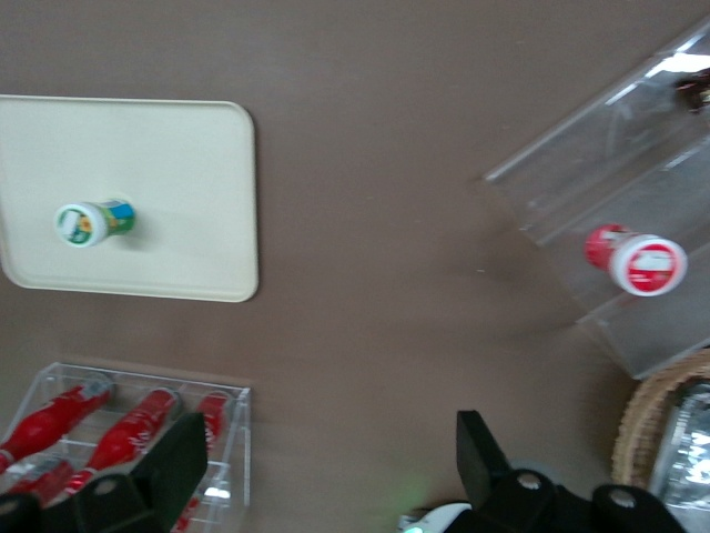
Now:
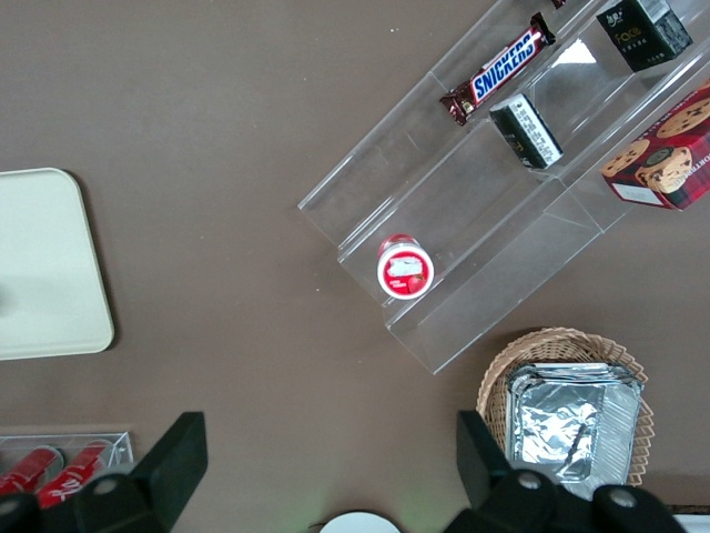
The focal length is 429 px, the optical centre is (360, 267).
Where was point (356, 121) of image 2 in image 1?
[566, 96]
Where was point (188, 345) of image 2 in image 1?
[330, 309]
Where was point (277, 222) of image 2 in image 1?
[455, 193]
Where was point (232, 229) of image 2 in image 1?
[405, 193]
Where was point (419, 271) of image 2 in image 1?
[667, 268]
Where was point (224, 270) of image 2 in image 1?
[387, 236]
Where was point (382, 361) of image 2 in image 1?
[531, 355]
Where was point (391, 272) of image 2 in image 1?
[635, 265]
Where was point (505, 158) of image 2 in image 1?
out of view
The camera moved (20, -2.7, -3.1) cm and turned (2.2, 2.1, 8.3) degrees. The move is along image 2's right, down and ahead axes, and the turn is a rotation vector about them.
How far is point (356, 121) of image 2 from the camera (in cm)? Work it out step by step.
Same point in image 1: (566, 96)
Lens distortion: small
With the camera's turn undone = (566, 96) rotated by (-2.2, -2.1, -8.3) degrees = (519, 91)
Parallax in x = 519 − 356 = 163 px
Pixels from centre = 519 − 360 = 159 px
Depth = (focal length × move right − pixels from centre × move ahead) ÷ parallax = (429 × 20 − 159 × (-3.1)) ÷ 163 = (8580 − (-492.9)) ÷ 163 = 9072.9 ÷ 163 = 55.7 cm
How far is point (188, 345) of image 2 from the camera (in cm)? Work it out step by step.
Same point in image 1: (330, 309)
Lens distortion: small
With the camera's turn undone = (330, 309) rotated by (-2.2, -2.1, -8.3) degrees = (322, 331)
Parallax in x = 322 − 188 = 134 px
Pixels from centre = 322 − 360 = -38 px
Depth = (focal length × move right − pixels from centre × move ahead) ÷ parallax = (429 × 20 − (-38) × (-3.1)) ÷ 134 = (8580 − 117.8) ÷ 134 = 8462.2 ÷ 134 = 63.2 cm
